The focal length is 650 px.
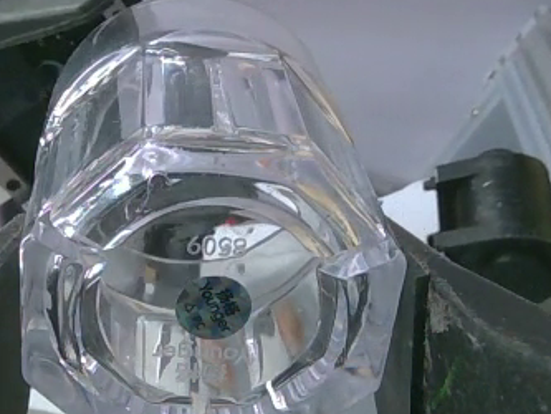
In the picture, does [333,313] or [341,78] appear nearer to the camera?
[333,313]

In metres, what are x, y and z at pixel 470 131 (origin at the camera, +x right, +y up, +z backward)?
(0.218, 0.086, -0.750)

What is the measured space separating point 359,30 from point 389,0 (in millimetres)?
44

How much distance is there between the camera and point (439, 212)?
0.446 m

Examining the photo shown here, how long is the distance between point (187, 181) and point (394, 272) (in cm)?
3.6

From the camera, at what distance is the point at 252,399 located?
10.8 centimetres

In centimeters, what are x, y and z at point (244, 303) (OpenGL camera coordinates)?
(-0.5, -1.5, -10.4)

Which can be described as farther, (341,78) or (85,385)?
(341,78)

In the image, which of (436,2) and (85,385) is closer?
(85,385)

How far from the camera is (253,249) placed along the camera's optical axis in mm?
101

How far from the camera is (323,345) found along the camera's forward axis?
0.352 ft

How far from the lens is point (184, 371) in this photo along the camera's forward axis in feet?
0.346

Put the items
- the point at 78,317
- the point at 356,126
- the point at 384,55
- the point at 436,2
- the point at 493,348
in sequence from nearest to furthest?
the point at 493,348 → the point at 78,317 → the point at 436,2 → the point at 384,55 → the point at 356,126

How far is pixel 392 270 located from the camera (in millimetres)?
105

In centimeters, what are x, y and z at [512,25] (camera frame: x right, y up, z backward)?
(24.0, 18.5, -67.1)

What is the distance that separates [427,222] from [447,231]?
1.9cm

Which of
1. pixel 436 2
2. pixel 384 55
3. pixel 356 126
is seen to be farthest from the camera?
pixel 356 126

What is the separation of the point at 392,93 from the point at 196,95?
0.655 meters

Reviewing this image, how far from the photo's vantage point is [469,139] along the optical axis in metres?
0.751

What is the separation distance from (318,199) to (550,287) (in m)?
0.387

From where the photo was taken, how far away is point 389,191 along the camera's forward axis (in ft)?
2.828

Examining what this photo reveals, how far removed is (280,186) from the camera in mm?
96
